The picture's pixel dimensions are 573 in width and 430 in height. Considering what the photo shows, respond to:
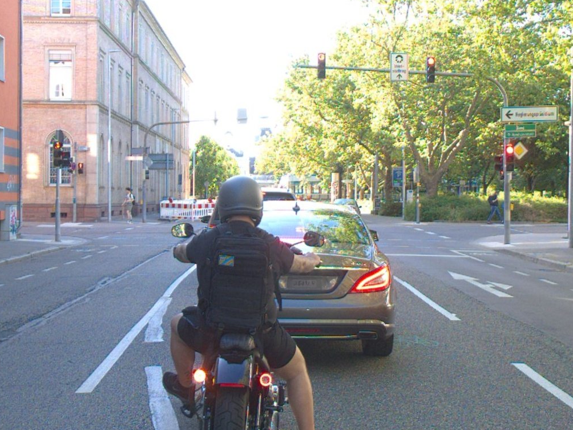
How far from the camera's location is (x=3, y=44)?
29.3m

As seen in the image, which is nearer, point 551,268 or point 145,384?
point 145,384

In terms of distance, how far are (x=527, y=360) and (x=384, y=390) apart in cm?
216

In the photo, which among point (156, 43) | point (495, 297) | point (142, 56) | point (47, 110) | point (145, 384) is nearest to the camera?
point (145, 384)

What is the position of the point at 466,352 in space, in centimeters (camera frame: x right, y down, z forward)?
(178, 129, 917)

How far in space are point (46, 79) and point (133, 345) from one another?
40738 millimetres

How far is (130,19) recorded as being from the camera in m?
59.5

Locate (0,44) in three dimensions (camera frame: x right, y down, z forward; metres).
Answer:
(-9.13, -5.19, 29.32)

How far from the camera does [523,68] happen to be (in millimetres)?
50631

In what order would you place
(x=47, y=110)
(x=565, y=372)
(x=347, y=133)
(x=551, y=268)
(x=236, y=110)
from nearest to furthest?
(x=565, y=372), (x=551, y=268), (x=47, y=110), (x=236, y=110), (x=347, y=133)

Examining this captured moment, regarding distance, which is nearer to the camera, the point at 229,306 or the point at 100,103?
the point at 229,306

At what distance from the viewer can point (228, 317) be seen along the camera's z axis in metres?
4.74

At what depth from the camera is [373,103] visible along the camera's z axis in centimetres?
6090

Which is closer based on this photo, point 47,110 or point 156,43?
point 47,110

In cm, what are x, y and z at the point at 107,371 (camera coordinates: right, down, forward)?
(-158, 131, 813)

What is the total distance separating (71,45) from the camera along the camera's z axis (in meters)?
47.9

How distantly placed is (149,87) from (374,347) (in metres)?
59.3

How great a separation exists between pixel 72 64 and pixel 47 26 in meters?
2.24

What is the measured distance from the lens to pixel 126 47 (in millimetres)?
58042

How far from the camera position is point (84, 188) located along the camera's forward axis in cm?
4815

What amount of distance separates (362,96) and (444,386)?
5332cm

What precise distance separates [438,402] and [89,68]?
1710 inches

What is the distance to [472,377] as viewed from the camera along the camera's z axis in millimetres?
7882
